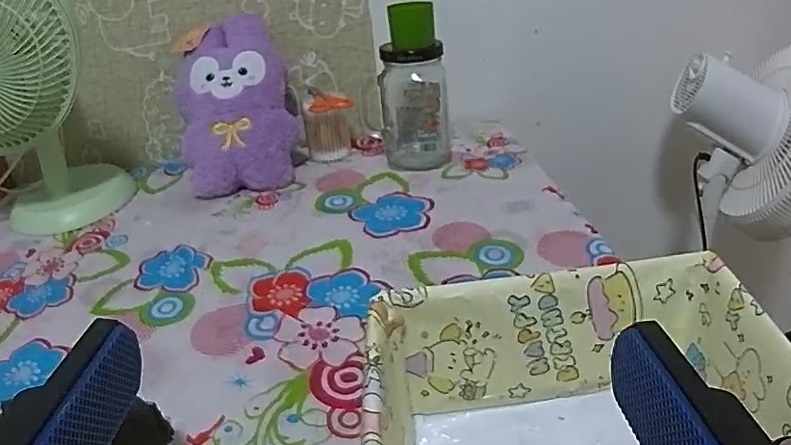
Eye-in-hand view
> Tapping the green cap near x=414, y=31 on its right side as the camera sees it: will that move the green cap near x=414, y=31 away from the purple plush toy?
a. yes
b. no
b
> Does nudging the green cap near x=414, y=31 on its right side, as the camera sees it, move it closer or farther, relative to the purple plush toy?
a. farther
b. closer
b
